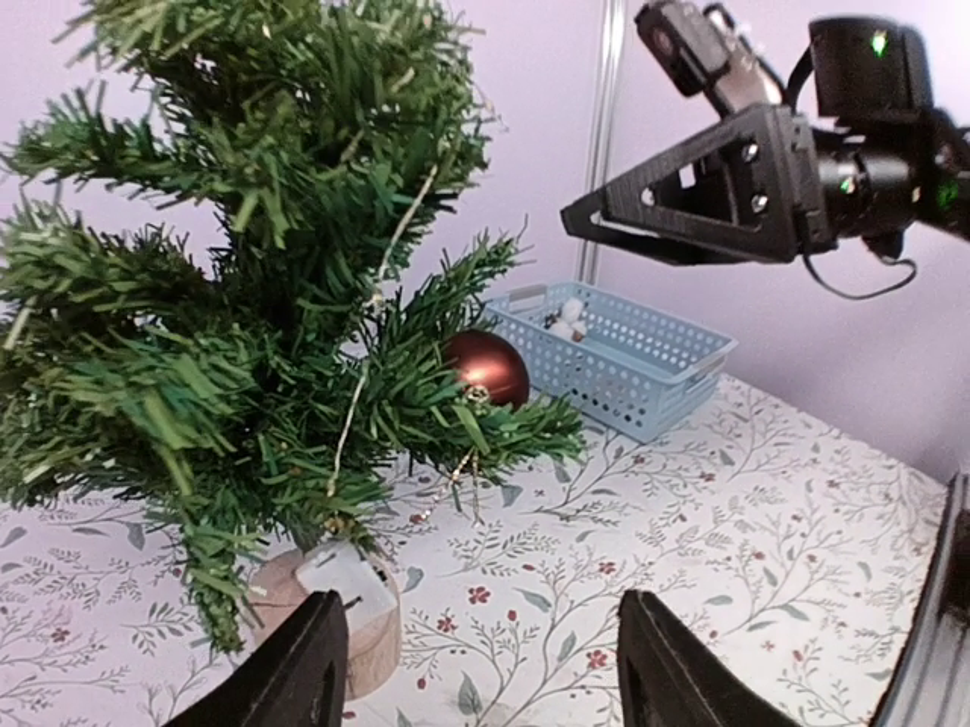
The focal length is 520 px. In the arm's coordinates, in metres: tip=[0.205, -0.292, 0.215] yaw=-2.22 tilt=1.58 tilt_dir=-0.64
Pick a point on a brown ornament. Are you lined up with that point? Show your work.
Brown ornament: at (487, 362)
Going straight down, the gripper lands: below the picture
Error right in the picture: about 0.002 m
Error up in the picture: about 0.118 m
Picture right, in the arm's axes = (cos(yaw), sin(yaw)) = (cos(-2.22), sin(-2.22)) = (-0.605, -0.797)
Picture up, in the arm's axes = (-sin(yaw), cos(yaw)) = (0.797, -0.605)
Move = error right * picture right + error up * picture up = 0.002 * (-0.605, -0.797) + 0.118 * (0.797, -0.605) = (0.093, -0.073) m
Target = tip + move = (0.205, -0.292) + (0.093, -0.073) = (0.298, -0.365) m
Distance to move = sqrt(0.093^2 + (-0.073)^2) = 0.118 m
Lined up (within 0.02 m)? 0.118 >= 0.02, so no
